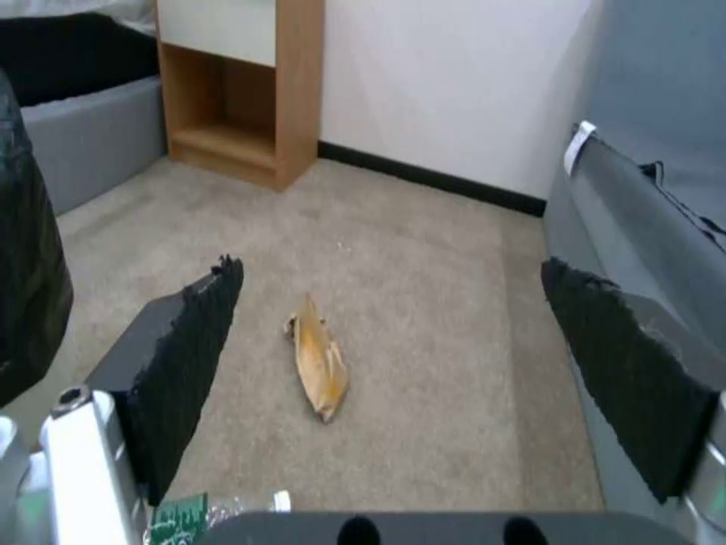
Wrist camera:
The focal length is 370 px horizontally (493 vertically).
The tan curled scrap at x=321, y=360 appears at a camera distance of 60.4 centimetres.
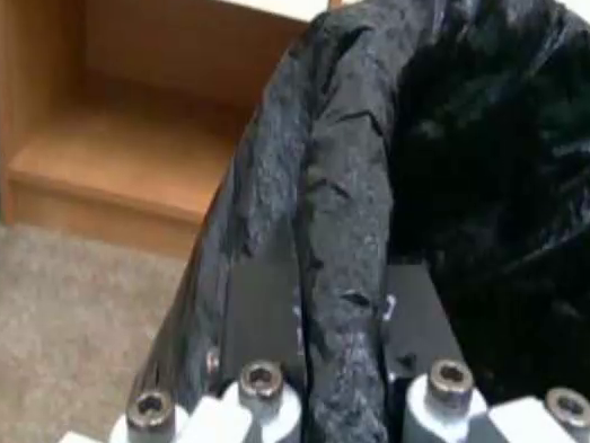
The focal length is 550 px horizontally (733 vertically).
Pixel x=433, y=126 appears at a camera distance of 19.0 centimetres.
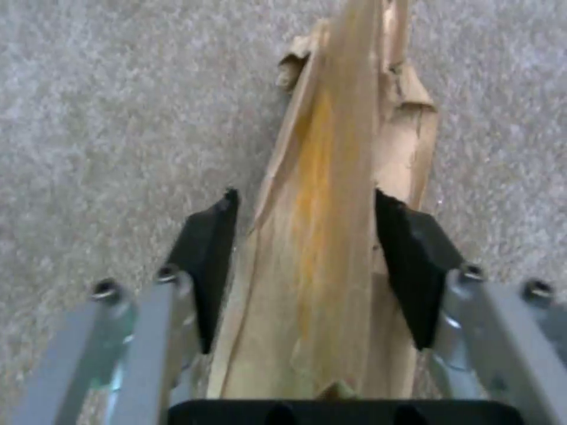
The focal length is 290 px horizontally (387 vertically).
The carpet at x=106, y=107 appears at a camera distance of 16.5 centimetres.
